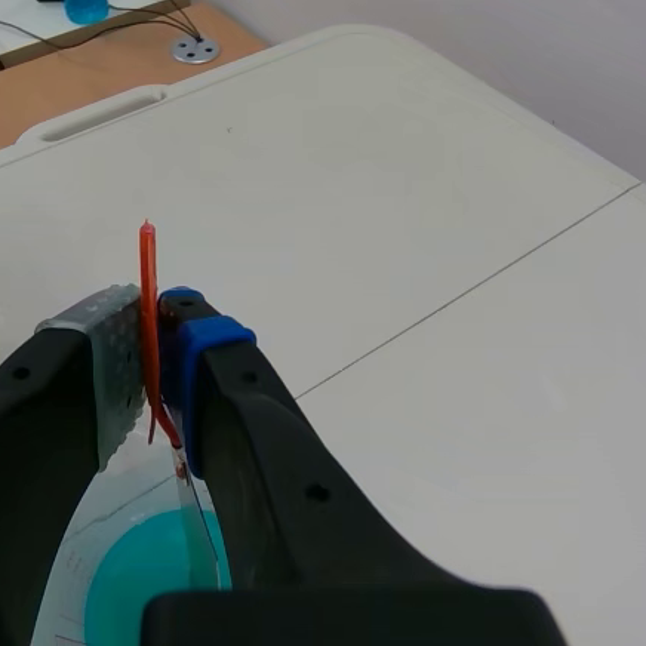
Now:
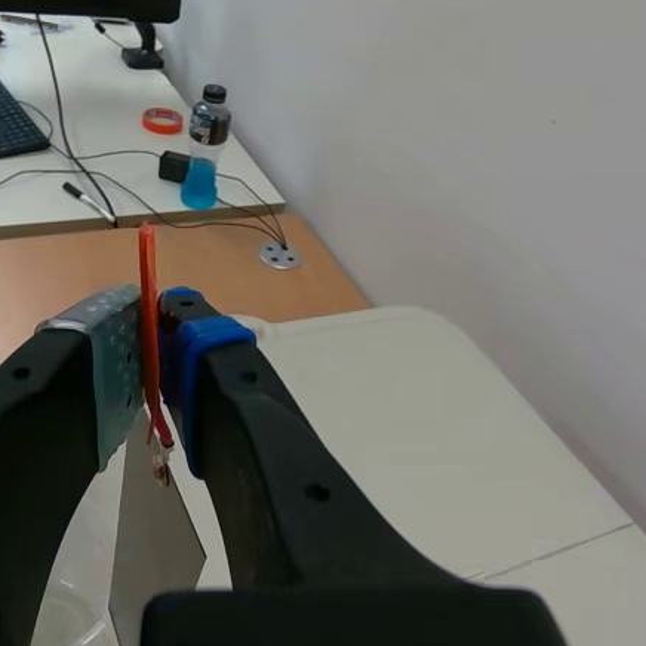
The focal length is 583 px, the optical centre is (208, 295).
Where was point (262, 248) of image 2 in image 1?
[174, 46]
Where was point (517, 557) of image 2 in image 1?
[515, 252]
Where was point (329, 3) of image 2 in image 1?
out of view
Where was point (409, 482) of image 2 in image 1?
[374, 206]
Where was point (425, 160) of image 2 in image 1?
out of view
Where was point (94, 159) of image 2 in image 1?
out of view
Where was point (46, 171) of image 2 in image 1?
out of view
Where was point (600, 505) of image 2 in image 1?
[601, 176]
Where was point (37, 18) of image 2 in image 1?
out of view
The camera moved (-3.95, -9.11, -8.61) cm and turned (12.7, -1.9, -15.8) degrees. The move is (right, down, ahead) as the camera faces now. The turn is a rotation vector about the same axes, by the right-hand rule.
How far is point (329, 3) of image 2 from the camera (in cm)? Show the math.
In image 1: out of view, so can't triangulate
Estimated depth ~ 95.9 cm
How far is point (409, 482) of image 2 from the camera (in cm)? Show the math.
In image 1: (374, 206)
Lens distortion: small
Corrected for the turn = (374, 206) rotated by (-12.7, 1.9, 15.8) degrees = (395, 386)
Parallax in y = 386 - 482 = -96 px
Pixels from centre = 386 - 295 = 91 px
Depth = (focal length * move down - pixels from centre * move ahead) / parallax = (583 * (-9.11) - 91 * (-8.61)) / (-96) = (-5311.13 - (-783.51)) / (-96) = -4527.62 / (-96) = 47.2 cm
